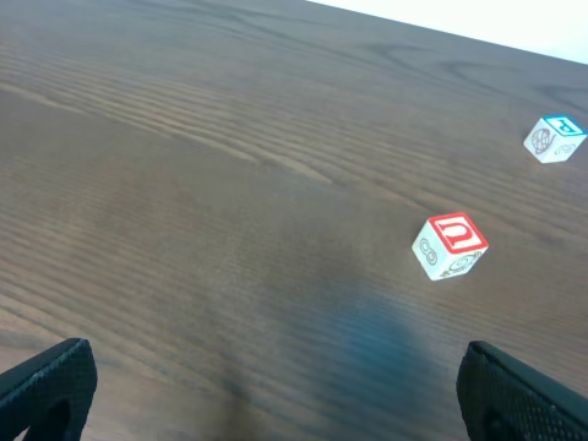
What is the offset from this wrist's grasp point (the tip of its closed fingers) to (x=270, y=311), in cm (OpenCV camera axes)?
(-0.9, 2.0, 14.2)

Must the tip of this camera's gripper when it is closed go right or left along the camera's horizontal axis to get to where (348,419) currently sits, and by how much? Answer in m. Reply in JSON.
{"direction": "right", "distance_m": 0.033}

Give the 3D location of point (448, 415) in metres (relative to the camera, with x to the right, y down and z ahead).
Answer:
(0.081, 0.103, 0.212)

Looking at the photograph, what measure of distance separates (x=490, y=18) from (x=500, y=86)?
129 mm

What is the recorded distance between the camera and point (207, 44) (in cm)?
43.6

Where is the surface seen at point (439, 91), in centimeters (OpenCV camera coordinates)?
(15.5, -13.9, 43.4)

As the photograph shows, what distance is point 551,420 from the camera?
0.219ft

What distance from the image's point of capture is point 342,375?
0.218 m

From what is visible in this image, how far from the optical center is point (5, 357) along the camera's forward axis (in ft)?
0.648

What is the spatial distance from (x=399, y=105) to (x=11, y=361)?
1.236ft

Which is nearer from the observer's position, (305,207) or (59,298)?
(59,298)

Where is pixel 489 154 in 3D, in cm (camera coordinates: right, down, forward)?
(17.7, -6.0, 37.0)

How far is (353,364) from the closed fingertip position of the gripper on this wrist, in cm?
14.1

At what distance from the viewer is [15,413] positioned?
65 millimetres

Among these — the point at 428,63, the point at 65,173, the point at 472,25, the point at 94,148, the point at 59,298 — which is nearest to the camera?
the point at 59,298

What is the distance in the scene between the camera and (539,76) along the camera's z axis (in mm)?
489

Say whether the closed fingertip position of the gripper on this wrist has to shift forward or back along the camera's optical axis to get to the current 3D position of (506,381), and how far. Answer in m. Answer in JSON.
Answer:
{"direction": "back", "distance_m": 0.017}

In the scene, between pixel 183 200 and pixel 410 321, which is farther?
pixel 183 200

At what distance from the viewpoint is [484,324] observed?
252 millimetres

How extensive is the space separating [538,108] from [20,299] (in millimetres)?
501

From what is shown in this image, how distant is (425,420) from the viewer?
209 millimetres

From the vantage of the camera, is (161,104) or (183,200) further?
(161,104)

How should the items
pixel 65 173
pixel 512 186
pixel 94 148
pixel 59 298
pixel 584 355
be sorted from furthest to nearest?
pixel 512 186 > pixel 94 148 > pixel 65 173 > pixel 584 355 > pixel 59 298

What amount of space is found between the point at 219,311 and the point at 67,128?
0.697ft

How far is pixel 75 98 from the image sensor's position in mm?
345

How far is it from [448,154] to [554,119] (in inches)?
4.01

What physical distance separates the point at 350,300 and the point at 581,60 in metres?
0.513
